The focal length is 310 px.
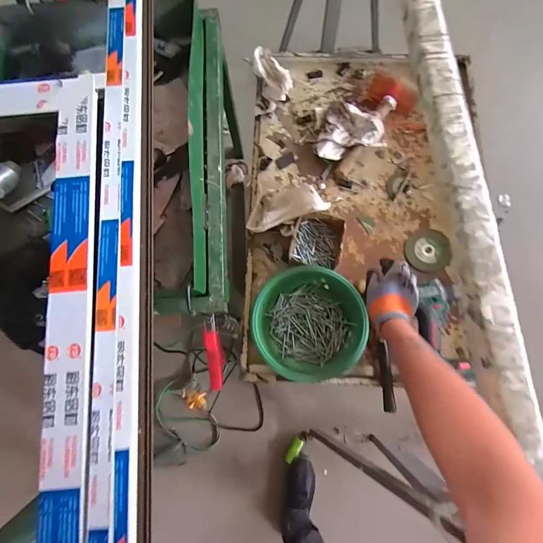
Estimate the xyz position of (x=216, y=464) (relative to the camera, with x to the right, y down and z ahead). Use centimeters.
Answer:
(-20.8, 73.4, 118.4)

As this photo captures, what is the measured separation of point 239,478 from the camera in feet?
3.88

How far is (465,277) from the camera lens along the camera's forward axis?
476 mm

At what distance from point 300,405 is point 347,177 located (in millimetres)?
883

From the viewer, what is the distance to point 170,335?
105.2cm

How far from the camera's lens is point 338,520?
1059 mm

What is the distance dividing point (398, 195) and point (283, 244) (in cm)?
30.5

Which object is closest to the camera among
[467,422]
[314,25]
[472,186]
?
[467,422]

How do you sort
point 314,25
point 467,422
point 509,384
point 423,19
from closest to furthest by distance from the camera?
point 467,422 < point 509,384 < point 423,19 < point 314,25

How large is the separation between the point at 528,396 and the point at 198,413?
105.9cm

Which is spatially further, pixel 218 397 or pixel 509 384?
pixel 218 397

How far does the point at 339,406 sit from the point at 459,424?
91.1 centimetres

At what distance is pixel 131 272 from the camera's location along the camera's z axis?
417mm

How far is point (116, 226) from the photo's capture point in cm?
43.0

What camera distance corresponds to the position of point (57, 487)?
34.5 cm

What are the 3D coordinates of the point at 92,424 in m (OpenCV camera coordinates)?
(-0.212, 0.181, 0.369)

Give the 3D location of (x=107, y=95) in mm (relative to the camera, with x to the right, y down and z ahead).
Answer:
(-250, -269, 474)

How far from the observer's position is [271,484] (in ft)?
3.82

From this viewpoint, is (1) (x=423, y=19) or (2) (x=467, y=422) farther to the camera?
(1) (x=423, y=19)

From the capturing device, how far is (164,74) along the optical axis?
74.2 cm

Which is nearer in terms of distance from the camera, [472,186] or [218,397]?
[472,186]

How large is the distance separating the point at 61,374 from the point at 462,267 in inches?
22.61

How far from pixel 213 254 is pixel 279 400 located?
83.0cm
